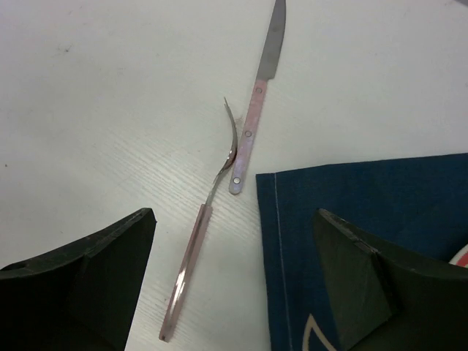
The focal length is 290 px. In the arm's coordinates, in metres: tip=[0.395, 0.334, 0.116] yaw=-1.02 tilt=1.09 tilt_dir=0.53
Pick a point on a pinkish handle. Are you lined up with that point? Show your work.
Pinkish handle: pixel (238, 179)
Where the gripper would land if lowered vertically: (227, 226)
Offset right in the picture: about 0.009 m
Offset up in the picture: about 0.041 m
Picture right, in the arm's axes = (cos(yaw), sin(yaw)) = (cos(-1.02), sin(-1.02)) = (0.523, -0.852)
Picture up, in the arm's axes = (-sin(yaw), cos(yaw)) = (0.852, 0.523)
Move = offset right * picture right + offset up * picture up = 0.009 * (0.523, -0.852) + 0.041 * (0.852, 0.523) = (0.040, 0.014) m
Target = tip + move = (0.395, 0.334) + (0.040, 0.014) = (0.435, 0.348) m
Length of the move = sqrt(0.040^2 + 0.014^2) = 0.042 m
Lined up (within 0.02 m)? 0.042 >= 0.02, so no
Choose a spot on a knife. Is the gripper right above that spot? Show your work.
Knife: pixel (273, 43)
Where the gripper would land if lowered vertically: (227, 226)
Offset right in the picture: about 0.047 m
Offset up in the picture: about 0.186 m
Picture right, in the arm's axes = (cos(yaw), sin(yaw)) = (cos(-1.02), sin(-1.02)) = (0.523, -0.852)
Picture up, in the arm's axes = (-sin(yaw), cos(yaw)) = (0.852, 0.523)
Move = offset right * picture right + offset up * picture up = 0.047 * (0.523, -0.852) + 0.186 * (0.852, 0.523) = (0.183, 0.057) m
Target = tip + move = (0.395, 0.334) + (0.183, 0.057) = (0.578, 0.391) m
Length of the move = sqrt(0.183^2 + 0.057^2) = 0.192 m
Lined up (within 0.02 m)? 0.192 >= 0.02, so no
